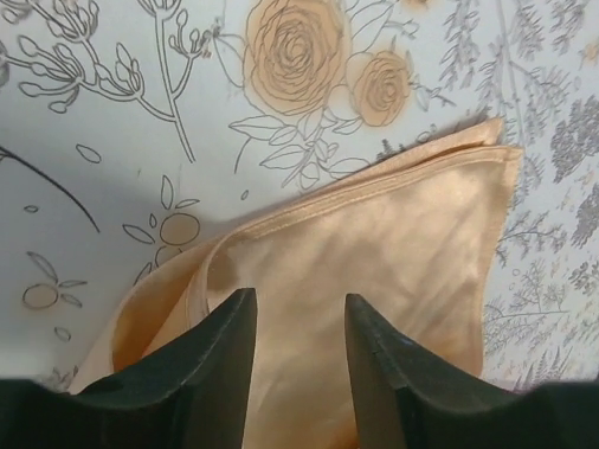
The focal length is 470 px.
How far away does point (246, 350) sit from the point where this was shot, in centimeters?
approx. 13 cm
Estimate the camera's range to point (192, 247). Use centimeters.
approx. 15 cm
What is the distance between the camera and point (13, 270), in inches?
approx. 5 in
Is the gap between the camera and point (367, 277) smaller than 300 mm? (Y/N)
Y
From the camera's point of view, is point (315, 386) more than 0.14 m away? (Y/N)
Y
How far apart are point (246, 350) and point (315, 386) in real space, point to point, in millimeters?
approx. 94 mm
